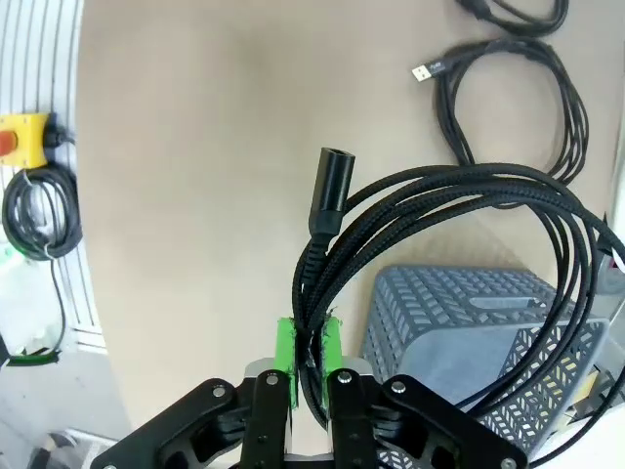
Is the surface at [435, 286] or is the surface at [530, 248] the farther one from the camera?
the surface at [530, 248]
How far is the surface at [290, 15] from me, looking through this camera, in mm?
roughly 248 mm
Let me know the depth of the surface at [525, 154]. (in mm)
roughly 303 mm
Which is more close to camera, the surface at [278, 106] or the surface at [113, 426]?
the surface at [278, 106]
